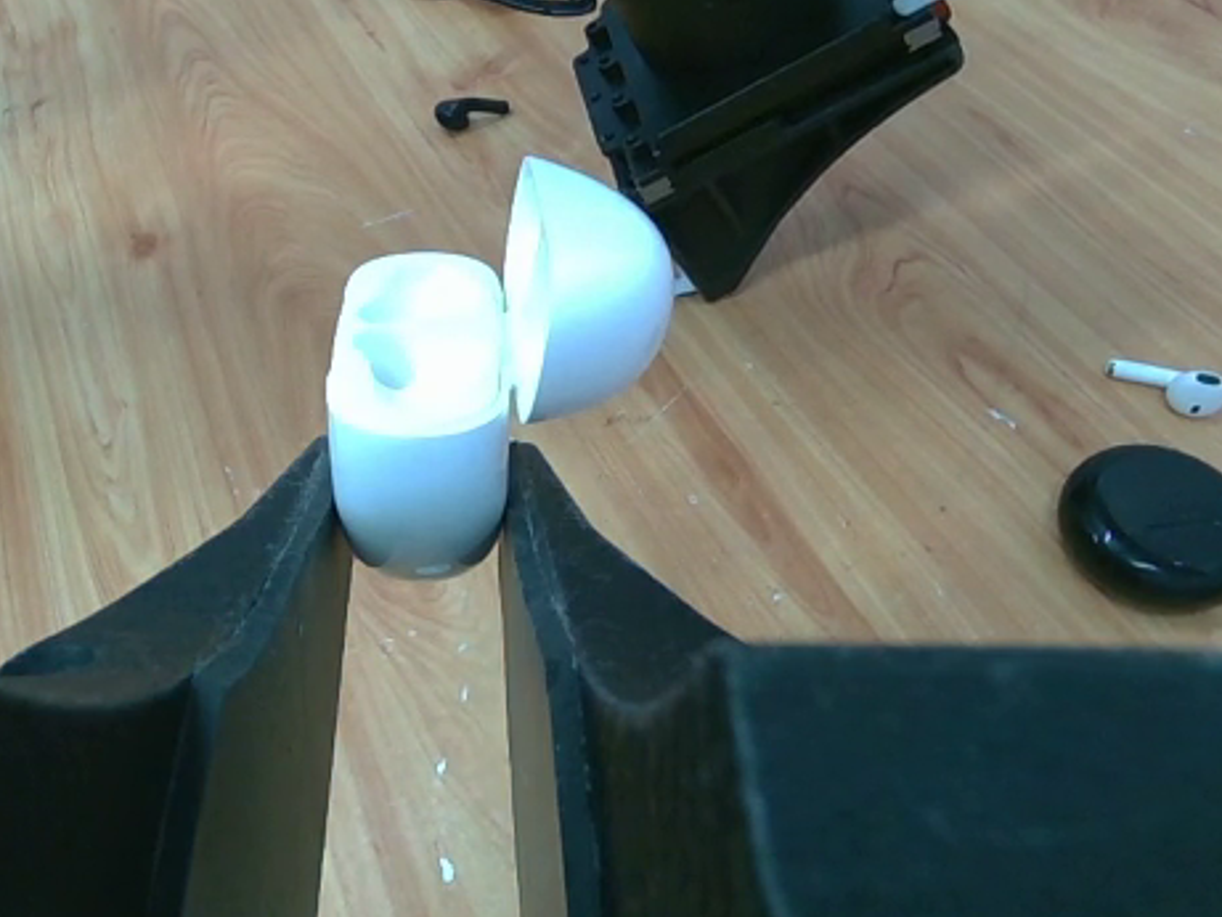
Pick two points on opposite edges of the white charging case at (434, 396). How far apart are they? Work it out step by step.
Actual span ≈ 4.8 cm
Endpoints: (338, 510), (611, 189)
Span in the image = √((611 − 338)² + (510 − 189)²) = 421 px
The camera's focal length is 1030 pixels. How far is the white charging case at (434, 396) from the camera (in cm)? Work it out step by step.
Distance = focal length × actual span ÷ span in the image = 1030 × 4.8 ÷ 421 = 11.7 cm
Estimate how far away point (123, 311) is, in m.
0.411
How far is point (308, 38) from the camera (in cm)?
51.1
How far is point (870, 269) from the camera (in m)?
0.373
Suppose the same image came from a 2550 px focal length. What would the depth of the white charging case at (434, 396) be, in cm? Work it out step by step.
Distance = focal length × actual span ÷ span in the image = 2550 × 4.8 ÷ 421 = 29.1 cm
